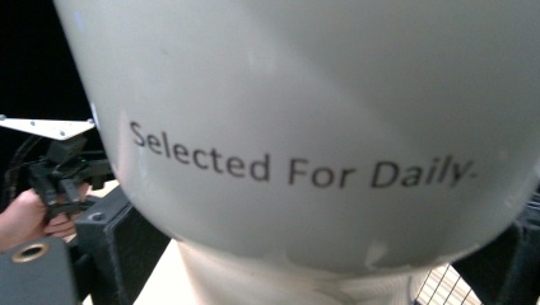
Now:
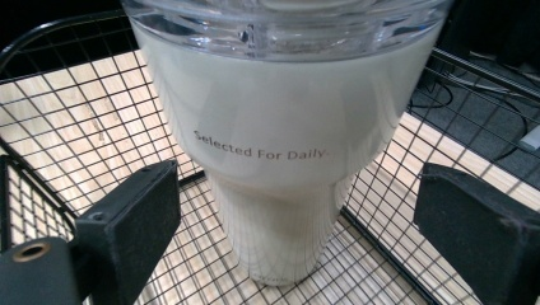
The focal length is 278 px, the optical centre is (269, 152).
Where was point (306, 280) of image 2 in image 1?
out of view
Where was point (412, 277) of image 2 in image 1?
out of view
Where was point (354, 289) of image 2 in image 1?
out of view
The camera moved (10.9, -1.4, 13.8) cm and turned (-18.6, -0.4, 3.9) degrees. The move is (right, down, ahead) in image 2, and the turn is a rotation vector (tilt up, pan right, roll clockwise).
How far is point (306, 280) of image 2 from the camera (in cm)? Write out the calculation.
Match in image 1: out of view, so can't triangulate
Estimated depth ≈ 21.5 cm
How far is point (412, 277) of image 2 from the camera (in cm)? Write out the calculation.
Match in image 1: out of view, so can't triangulate
Estimated depth ≈ 21.3 cm
